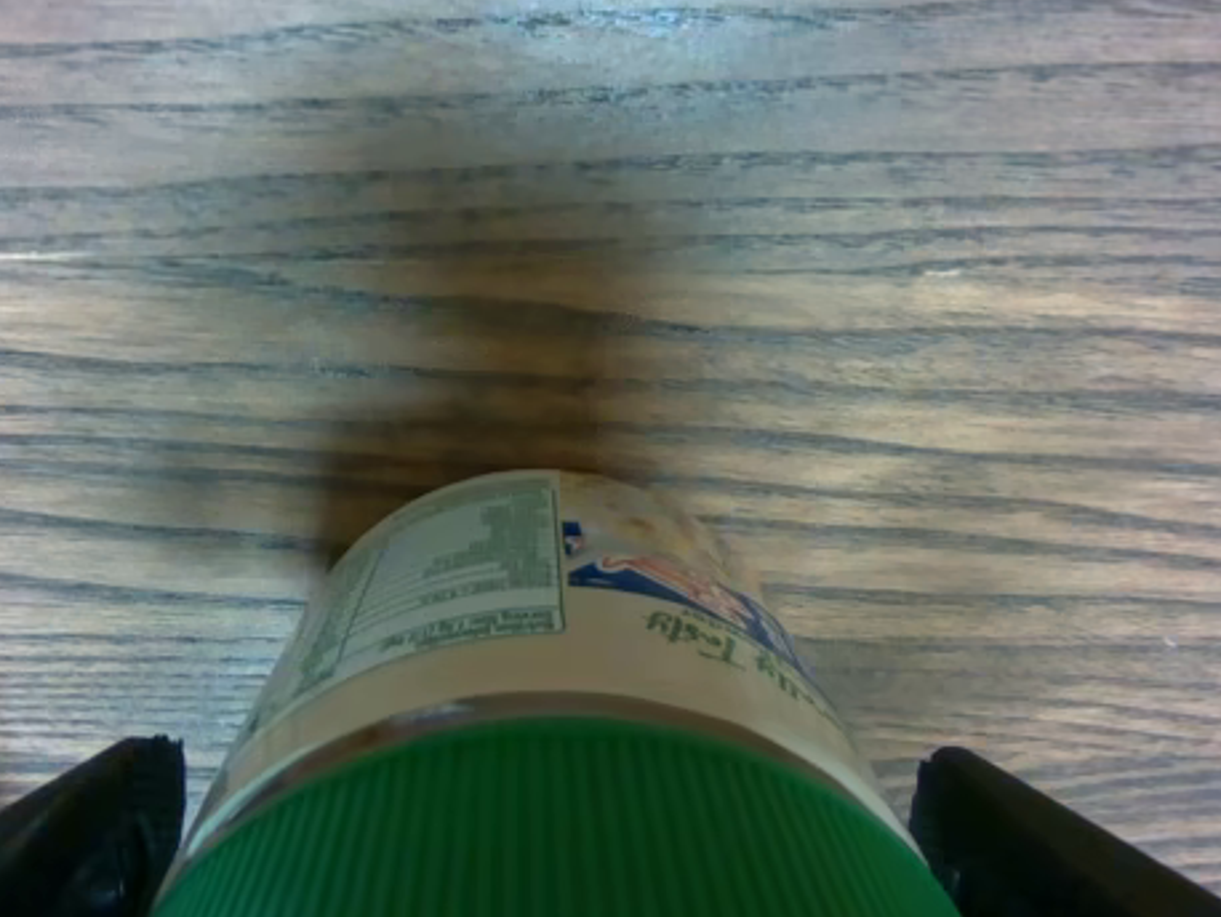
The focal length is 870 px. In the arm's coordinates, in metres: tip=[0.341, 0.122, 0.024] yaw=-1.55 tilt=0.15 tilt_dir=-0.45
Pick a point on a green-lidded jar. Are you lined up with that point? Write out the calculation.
Green-lidded jar: pixel (545, 769)
Going straight down, the gripper lands at: (537, 650)
Offset right in the image ≈ -0.002 m
Offset up in the image ≈ 0.026 m (measured parallel to the ground, though from here the point appears below the landing spot)
Image right, in the arm's axes = (cos(yaw), sin(yaw)) = (cos(-1.55), sin(-1.55)) = (0.021, -1.000)
Image up, in the arm's axes = (-sin(yaw), cos(yaw)) = (1.000, 0.021)
Move = offset right · image right + offset up · image up = -0.002 · (0.021, -1.000) + 0.026 · (1.000, 0.021) = (0.026, 0.003) m
Goal = tip + move = (0.341, 0.122) + (0.026, 0.003) = (0.367, 0.125) m
Distance to move = √(0.026² + 0.003²) = 0.026 m
Lined up (within 0.02 m)? 0.026 ≥ 0.02, so no
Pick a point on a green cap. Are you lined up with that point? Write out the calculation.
Green cap: pixel (539, 835)
Going straight down, the gripper lands at: (537, 650)
Offset right in the image ≈ -0.002 m
Offset up in the image ≈ 0.025 m (measured parallel to the ground, though from here the point appears below the landing spot)
Image right, in the arm's axes = (cos(yaw), sin(yaw)) = (cos(-1.55), sin(-1.55)) = (0.021, -1.000)
Image up, in the arm's axes = (-sin(yaw), cos(yaw)) = (1.000, 0.021)
Move = offset right · image right + offset up · image up = -0.002 · (0.021, -1.000) + 0.025 · (1.000, 0.021) = (0.025, 0.003) m
Goal = tip + move = (0.341, 0.122) + (0.025, 0.003) = (0.366, 0.125) m
Distance to move = √(0.025² + 0.003²) = 0.025 m
Lined up (within 0.02 m)? 0.025 ≥ 0.02, so no
